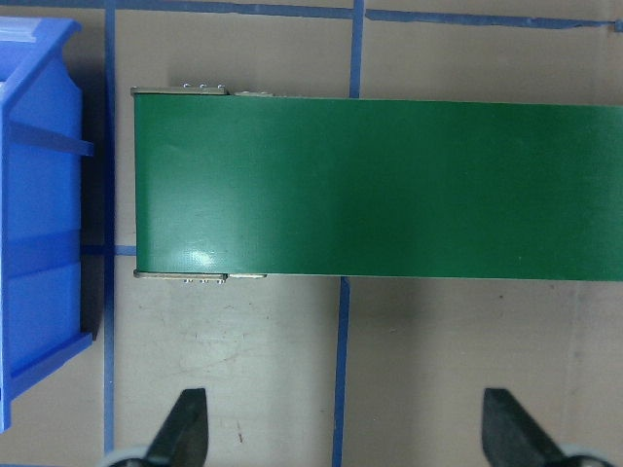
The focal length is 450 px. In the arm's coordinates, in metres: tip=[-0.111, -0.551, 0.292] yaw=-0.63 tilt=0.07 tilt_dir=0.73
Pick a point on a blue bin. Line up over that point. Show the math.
Blue bin: pixel (42, 148)
Spot straight below the gripper: (324, 279)
Error right in the picture ≈ -0.233 m
Error up in the picture ≈ 0.124 m
Picture right, in the arm's axes = (cos(yaw), sin(yaw)) = (cos(-0.63), sin(-0.63)) = (0.808, -0.589)
Picture up, in the arm's axes = (-sin(yaw), cos(yaw)) = (0.589, 0.808)
Move = error right · picture right + error up · picture up = -0.233 · (0.808, -0.589) + 0.124 · (0.589, 0.808) = (-0.115, 0.237) m
Goal = tip + move = (-0.111, -0.551) + (-0.115, 0.237) = (-0.226, -0.314) m
Length of the move = √((-0.115)² + 0.237²) = 0.263 m
Lined up before the move (within 0.02 m)? 0.263 ≥ 0.02, so no
